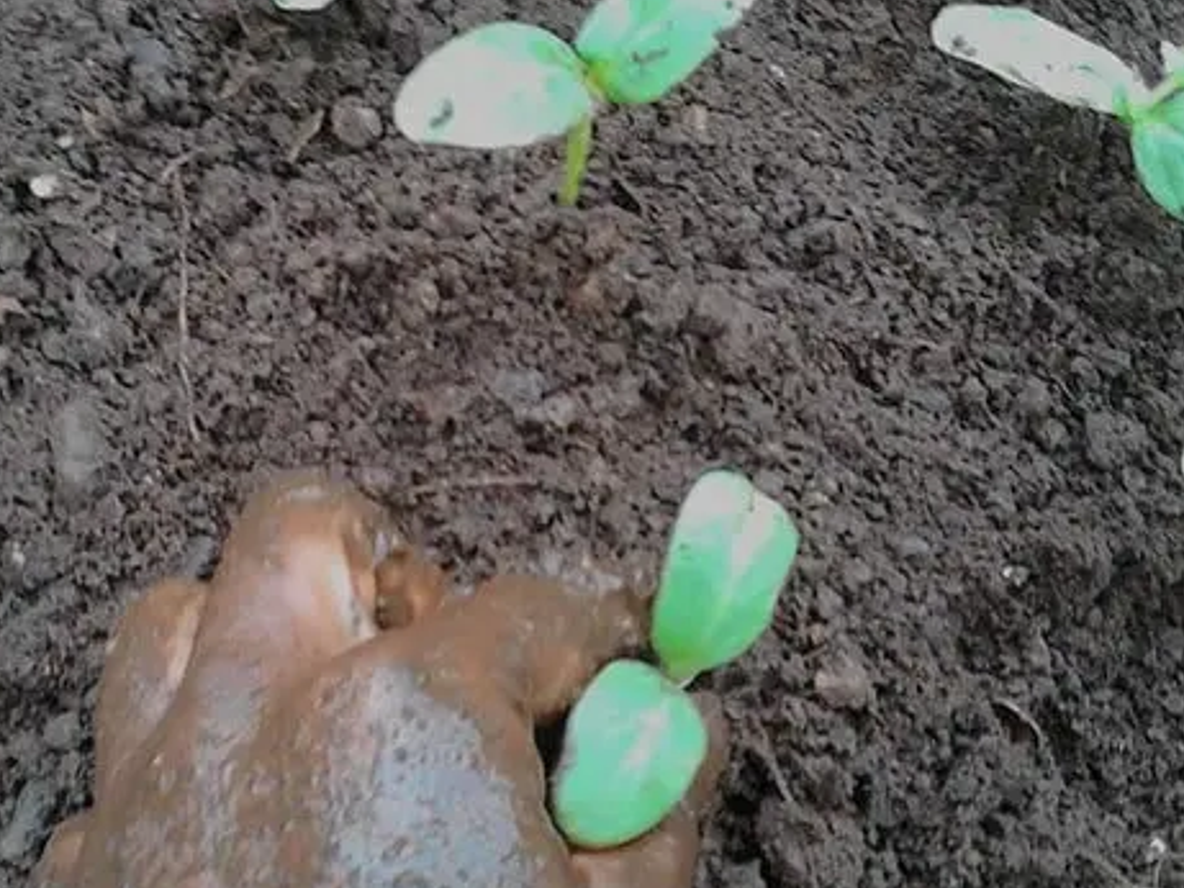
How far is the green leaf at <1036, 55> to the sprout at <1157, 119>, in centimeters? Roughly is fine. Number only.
2
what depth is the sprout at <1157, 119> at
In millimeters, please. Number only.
428
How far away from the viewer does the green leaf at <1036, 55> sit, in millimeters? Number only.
428
